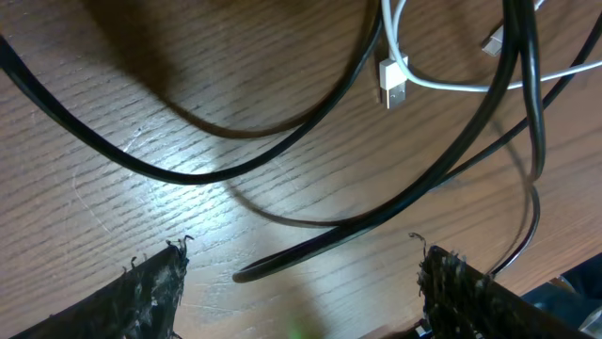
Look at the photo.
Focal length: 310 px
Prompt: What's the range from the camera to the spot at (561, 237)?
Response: roughly 32 centimeters

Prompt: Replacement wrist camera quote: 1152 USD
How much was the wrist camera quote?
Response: 1152 USD

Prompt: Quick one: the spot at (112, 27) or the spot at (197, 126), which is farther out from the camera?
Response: the spot at (197, 126)

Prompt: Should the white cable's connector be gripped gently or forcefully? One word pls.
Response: Gently

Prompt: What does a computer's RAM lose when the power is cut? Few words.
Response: Its stored data

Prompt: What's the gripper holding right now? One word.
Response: Nothing

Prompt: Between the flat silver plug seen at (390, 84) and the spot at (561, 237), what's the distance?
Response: roughly 30 centimeters

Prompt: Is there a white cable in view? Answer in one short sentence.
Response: Yes, there's a white cable near the top right.

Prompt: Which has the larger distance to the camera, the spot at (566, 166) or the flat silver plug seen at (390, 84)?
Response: the spot at (566, 166)

